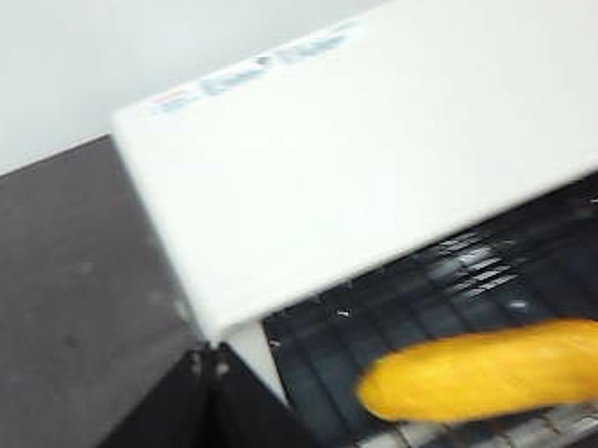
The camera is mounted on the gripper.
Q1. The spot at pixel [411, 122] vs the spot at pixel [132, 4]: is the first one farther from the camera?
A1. no

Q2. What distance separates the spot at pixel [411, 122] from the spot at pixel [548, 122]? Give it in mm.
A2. Approximately 66mm.

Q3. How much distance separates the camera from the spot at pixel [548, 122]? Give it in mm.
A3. That's 414mm.

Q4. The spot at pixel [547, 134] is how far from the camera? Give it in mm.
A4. Somewhere near 407mm.

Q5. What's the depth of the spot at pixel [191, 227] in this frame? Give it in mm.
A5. Depth: 403mm.

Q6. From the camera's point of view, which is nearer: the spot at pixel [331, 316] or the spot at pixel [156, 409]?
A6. The spot at pixel [156, 409] is in front.

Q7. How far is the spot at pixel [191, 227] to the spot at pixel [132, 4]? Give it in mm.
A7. 434mm or so.

